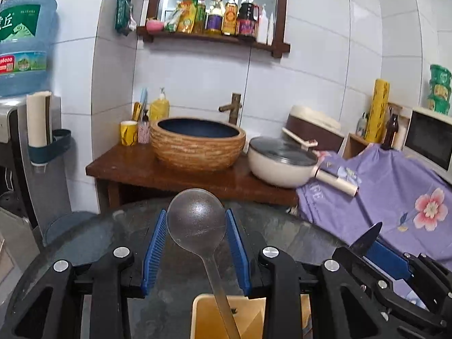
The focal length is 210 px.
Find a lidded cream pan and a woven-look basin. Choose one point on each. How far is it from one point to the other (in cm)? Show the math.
Lidded cream pan: pixel (282, 162), depth ≈ 65.2 cm
Woven-look basin: pixel (198, 143), depth ≈ 66.6 cm
Gap across the image ≈ 28.6 cm
Depth gap = 66.6 - 65.2 = 1.4 cm
Total distance = √(gap across the image² + depth gap²) = √(28.6² + 1.4²) = 28.6 cm
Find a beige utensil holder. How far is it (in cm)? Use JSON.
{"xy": [203, 307], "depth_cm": 16.0}
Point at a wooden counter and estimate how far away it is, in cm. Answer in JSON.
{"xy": [137, 165], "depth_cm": 77.2}
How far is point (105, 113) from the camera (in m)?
0.802
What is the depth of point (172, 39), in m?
0.938
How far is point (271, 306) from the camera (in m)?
0.051
